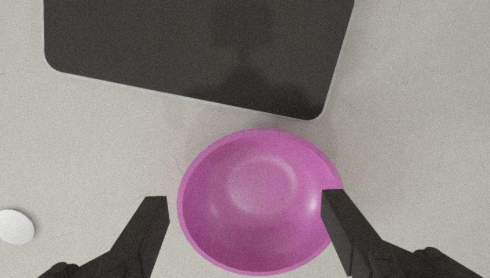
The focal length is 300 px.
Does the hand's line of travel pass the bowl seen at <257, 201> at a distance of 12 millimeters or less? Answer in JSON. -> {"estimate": false}
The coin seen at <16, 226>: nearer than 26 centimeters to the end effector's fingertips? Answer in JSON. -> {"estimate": true}
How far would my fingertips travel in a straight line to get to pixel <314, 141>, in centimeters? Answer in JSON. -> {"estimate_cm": 6.2}
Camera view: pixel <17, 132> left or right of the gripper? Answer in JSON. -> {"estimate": "left"}
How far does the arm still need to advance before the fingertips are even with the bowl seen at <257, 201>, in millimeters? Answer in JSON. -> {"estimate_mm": 40}
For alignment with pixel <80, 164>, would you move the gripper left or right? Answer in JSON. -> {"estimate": "left"}
